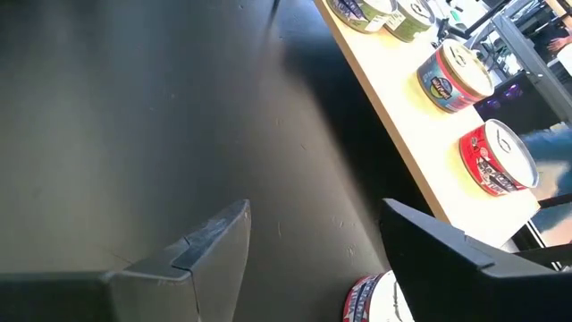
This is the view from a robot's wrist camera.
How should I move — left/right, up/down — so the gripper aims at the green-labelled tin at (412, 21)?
right: 0.14 m and up: 0.09 m
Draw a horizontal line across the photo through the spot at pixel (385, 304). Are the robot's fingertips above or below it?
above
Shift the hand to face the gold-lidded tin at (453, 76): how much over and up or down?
right: 0.17 m and up: 0.03 m
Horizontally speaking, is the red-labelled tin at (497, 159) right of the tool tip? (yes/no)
yes
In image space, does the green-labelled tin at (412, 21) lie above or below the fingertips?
above
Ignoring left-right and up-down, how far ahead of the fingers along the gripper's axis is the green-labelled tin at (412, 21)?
0.31 m
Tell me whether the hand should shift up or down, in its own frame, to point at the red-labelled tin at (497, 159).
down
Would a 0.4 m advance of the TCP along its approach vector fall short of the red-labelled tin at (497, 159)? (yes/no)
no
